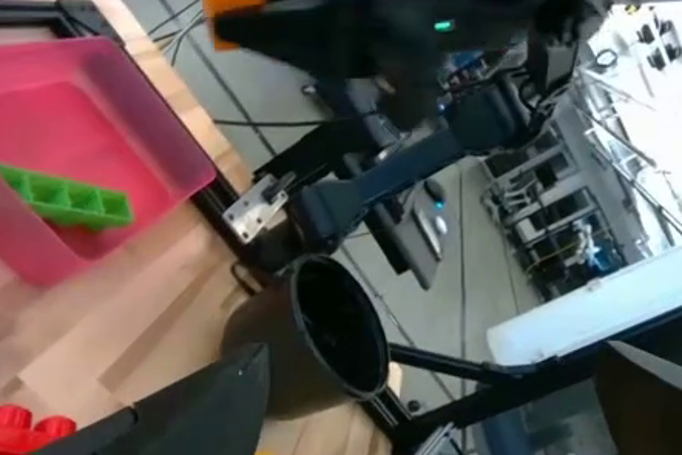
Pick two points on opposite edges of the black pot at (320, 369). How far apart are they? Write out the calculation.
Physical size ≈ 14.3 cm
Edges: (270, 286), (348, 399)
Size in the image = √((348 − 270)² + (399 − 286)²) = 137 px
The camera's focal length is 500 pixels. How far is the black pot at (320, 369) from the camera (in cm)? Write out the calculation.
Distance = focal length × physical size / size in the image = 500 × 14.3 / 137 = 52.2 cm
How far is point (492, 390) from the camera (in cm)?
73.4
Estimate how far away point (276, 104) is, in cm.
314.2
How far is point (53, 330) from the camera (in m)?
0.409
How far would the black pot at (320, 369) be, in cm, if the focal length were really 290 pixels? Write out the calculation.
Distance = focal length × physical size / size in the image = 290 × 14.3 / 137 = 30.3 cm
